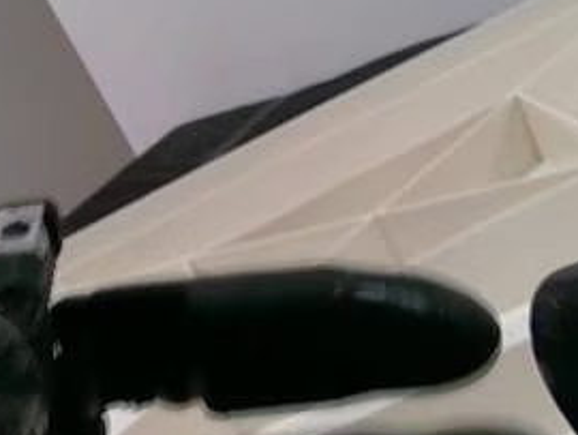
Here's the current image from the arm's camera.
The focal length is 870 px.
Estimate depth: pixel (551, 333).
approx. 9.8 cm
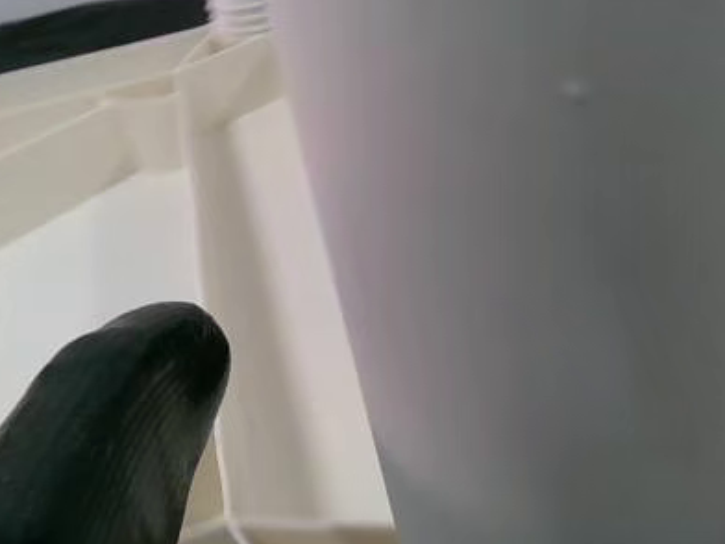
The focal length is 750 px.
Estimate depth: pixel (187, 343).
approx. 8.6 cm
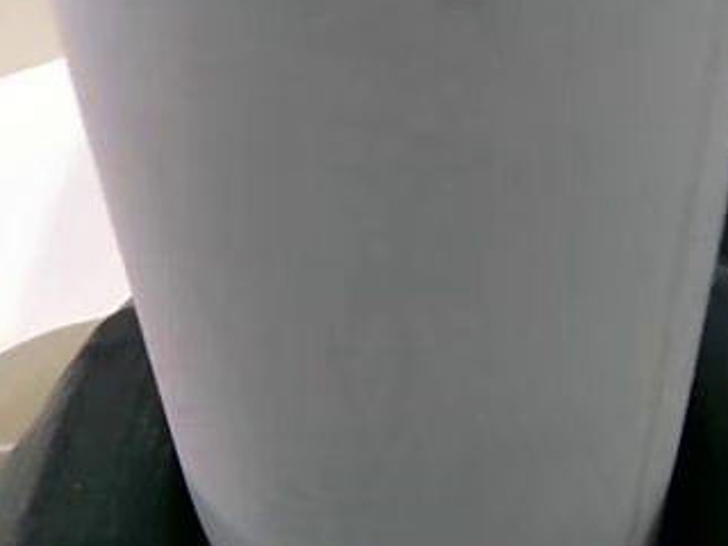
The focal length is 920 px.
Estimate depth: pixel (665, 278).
approx. 5.4 cm
